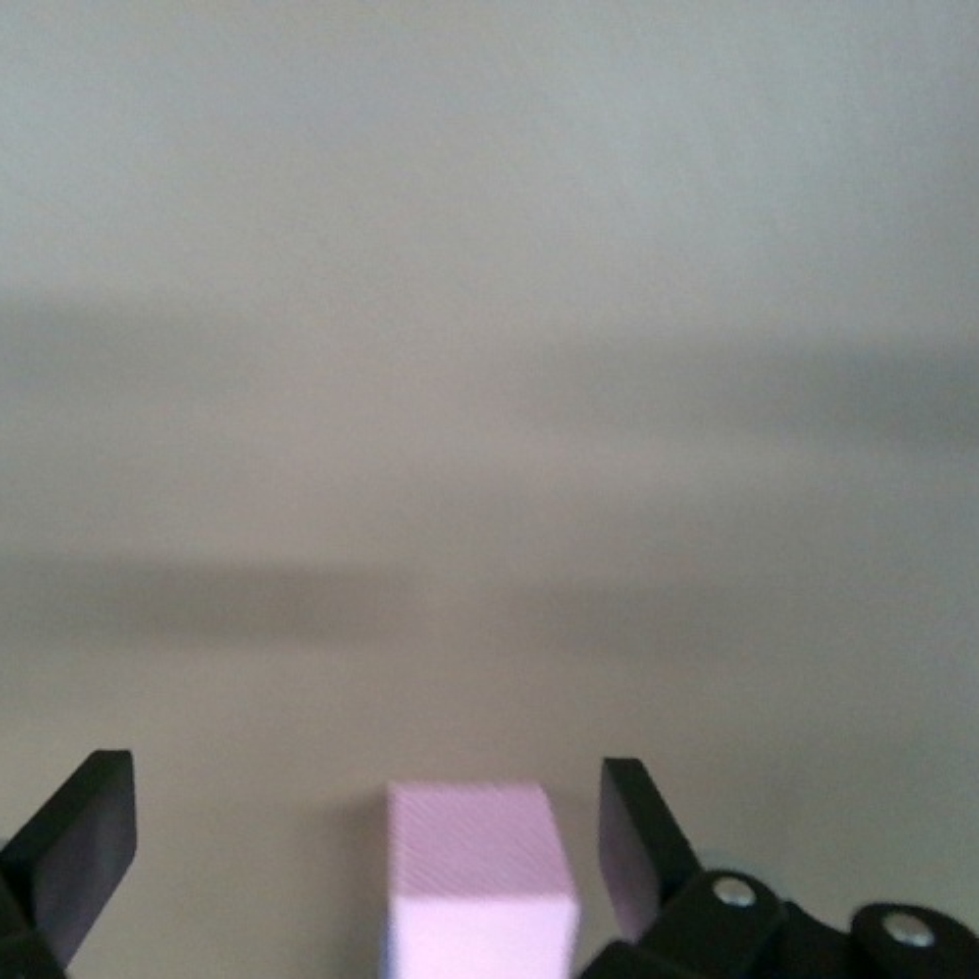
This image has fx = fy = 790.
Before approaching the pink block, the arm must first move 1.2 inches to the right and 2.8 inches down.
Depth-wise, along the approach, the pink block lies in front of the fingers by 3.3 inches.
